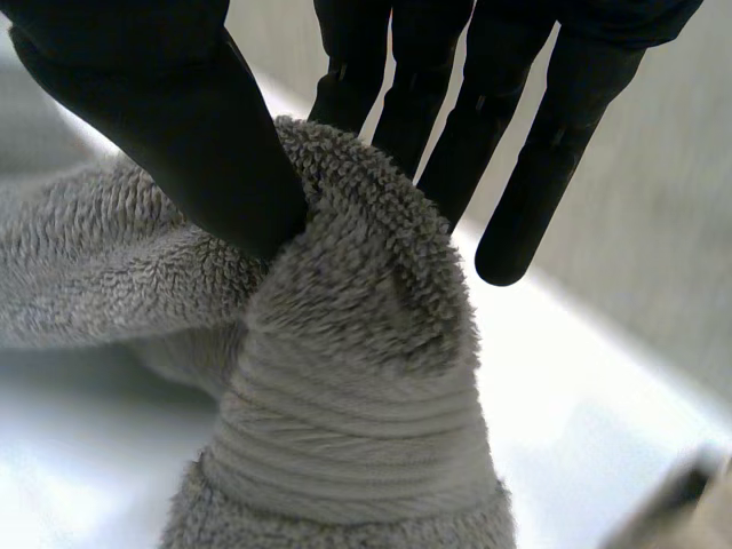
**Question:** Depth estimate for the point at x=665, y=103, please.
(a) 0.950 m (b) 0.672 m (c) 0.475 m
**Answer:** c

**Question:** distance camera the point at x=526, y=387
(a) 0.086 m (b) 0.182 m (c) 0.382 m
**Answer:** c

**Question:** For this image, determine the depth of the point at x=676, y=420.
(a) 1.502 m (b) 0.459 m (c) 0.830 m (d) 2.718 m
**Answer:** b

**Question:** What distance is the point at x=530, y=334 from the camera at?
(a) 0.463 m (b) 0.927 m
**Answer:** a

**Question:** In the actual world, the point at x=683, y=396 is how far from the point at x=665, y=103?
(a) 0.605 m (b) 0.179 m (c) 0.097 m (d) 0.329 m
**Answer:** d

